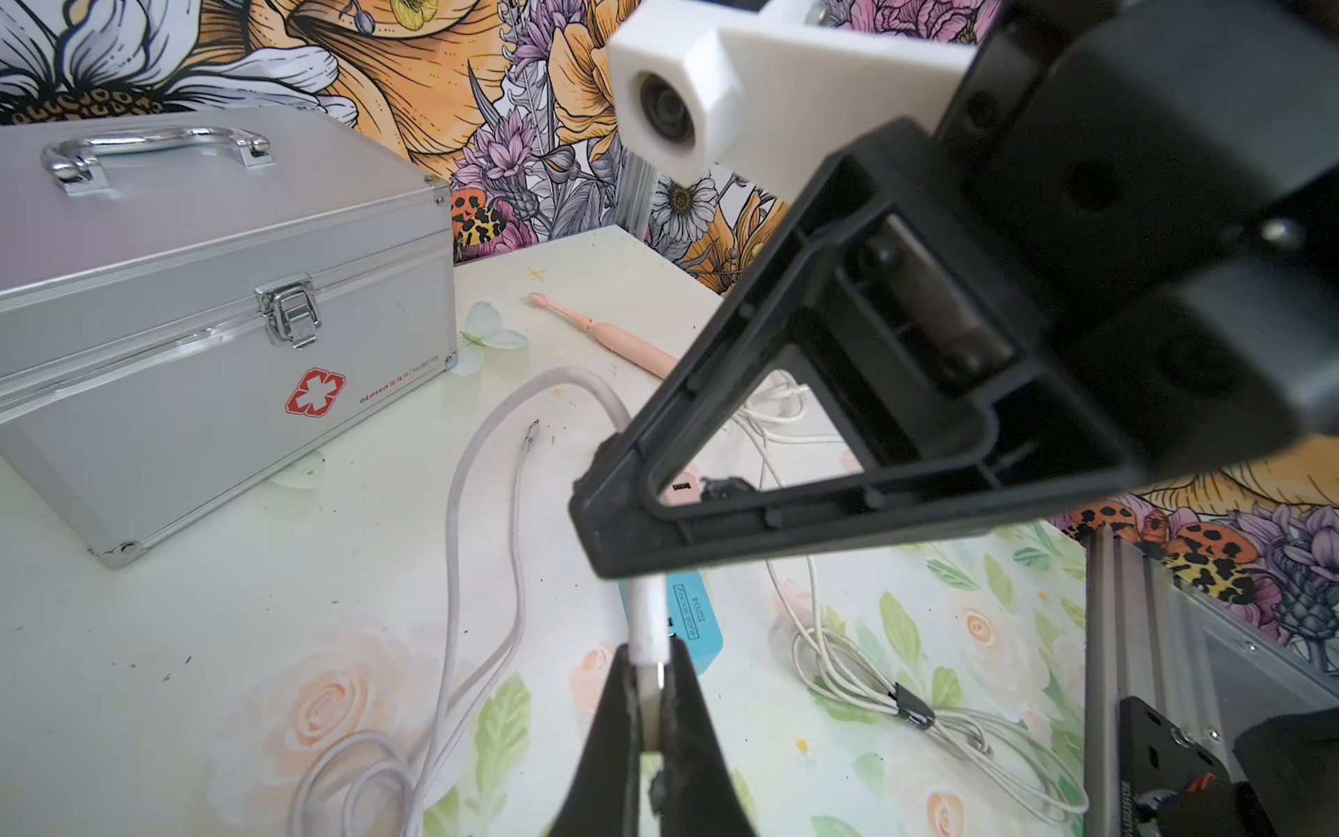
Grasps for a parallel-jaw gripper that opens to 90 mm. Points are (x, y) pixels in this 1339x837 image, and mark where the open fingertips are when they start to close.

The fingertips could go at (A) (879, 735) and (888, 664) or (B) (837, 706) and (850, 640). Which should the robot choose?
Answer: A

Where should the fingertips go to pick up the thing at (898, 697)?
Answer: [[893, 658], [904, 755]]

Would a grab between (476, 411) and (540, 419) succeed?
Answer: Yes

